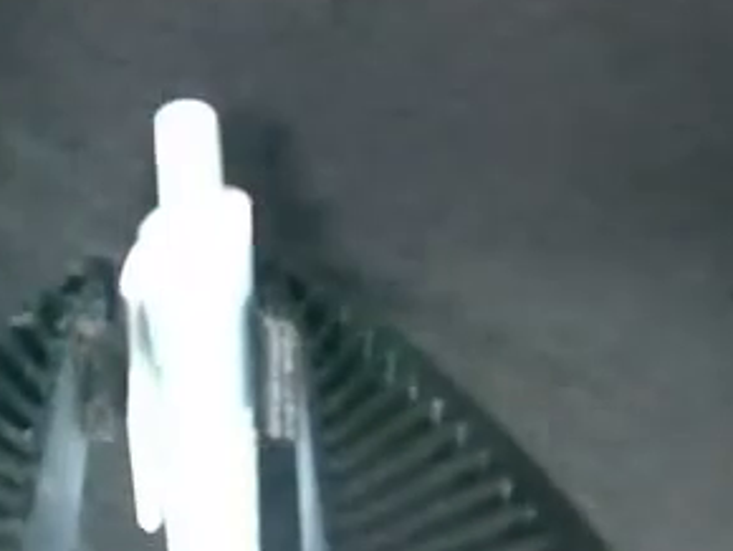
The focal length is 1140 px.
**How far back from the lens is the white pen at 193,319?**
around 11.9 centimetres

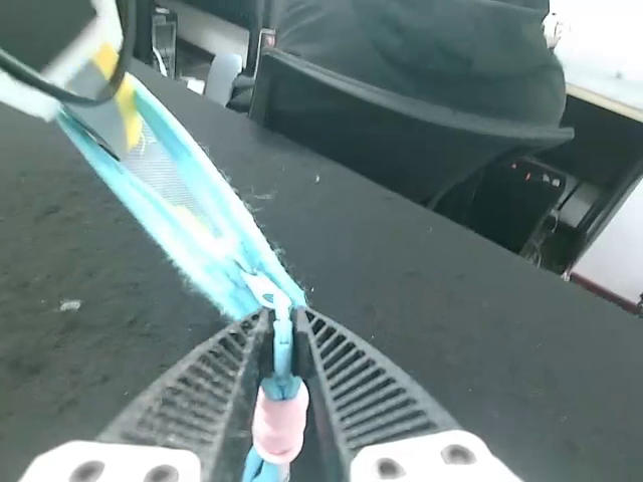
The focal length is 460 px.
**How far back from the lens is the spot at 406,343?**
around 34.6 centimetres

